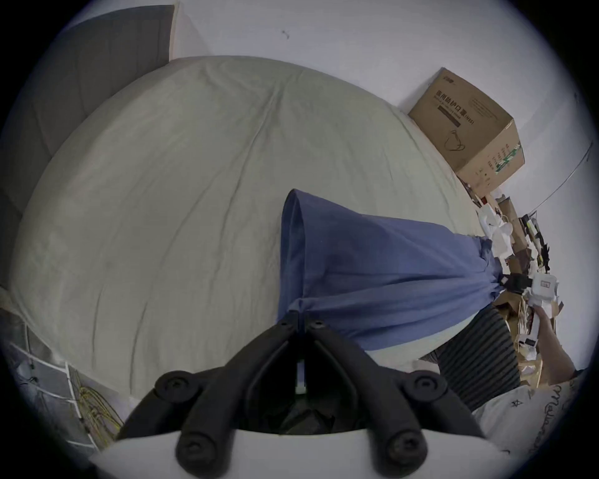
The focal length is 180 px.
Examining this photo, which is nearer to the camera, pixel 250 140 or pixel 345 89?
pixel 250 140

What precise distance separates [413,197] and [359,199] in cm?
15.5

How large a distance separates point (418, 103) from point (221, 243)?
142.6 cm

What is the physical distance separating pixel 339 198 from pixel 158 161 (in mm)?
240

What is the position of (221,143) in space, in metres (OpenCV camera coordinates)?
(-0.105, -0.130, 0.200)

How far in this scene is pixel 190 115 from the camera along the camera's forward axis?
0.691ft

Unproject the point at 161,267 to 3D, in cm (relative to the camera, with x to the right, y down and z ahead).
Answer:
(-12.4, 2.5, 12.7)

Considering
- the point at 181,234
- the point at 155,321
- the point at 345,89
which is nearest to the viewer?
the point at 155,321

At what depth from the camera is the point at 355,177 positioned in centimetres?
25.2

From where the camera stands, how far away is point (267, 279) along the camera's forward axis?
156mm

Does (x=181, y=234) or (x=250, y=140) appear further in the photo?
(x=250, y=140)

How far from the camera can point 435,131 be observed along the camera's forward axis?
0.71 m

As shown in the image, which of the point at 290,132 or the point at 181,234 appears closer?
the point at 181,234

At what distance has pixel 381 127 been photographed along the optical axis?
43.1cm

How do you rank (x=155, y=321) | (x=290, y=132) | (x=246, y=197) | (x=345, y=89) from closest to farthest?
(x=155, y=321) < (x=246, y=197) < (x=290, y=132) < (x=345, y=89)

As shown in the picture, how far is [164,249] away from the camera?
0.436 ft

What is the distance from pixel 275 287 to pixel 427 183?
44.9 centimetres

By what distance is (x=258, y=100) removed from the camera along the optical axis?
0.28 meters

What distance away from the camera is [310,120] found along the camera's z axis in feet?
0.97

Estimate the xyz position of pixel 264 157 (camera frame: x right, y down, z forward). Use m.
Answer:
(-0.046, -0.108, 0.211)

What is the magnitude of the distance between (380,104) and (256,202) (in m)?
0.92

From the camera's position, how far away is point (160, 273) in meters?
0.12

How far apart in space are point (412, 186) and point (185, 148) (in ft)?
1.34
